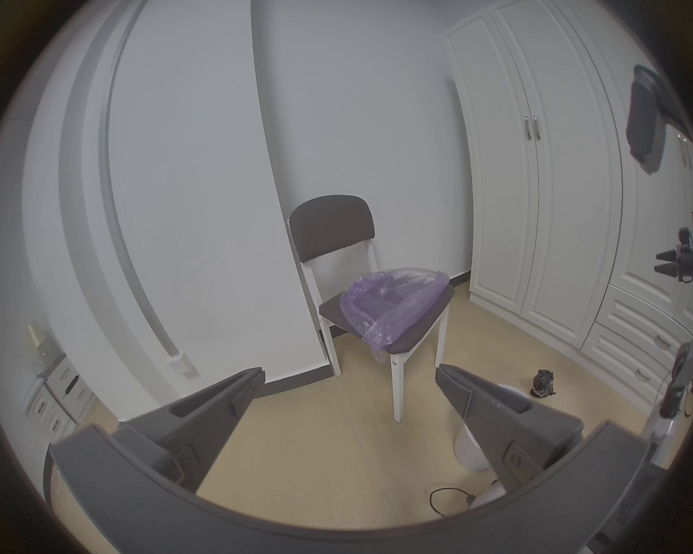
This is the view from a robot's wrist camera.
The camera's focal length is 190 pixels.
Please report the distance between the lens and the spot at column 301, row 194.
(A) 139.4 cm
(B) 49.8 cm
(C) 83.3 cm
C

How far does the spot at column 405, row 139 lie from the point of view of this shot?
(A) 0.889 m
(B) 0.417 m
A

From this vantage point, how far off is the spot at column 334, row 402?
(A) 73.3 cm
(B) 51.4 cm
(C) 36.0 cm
A

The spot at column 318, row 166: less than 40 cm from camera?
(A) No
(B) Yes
A

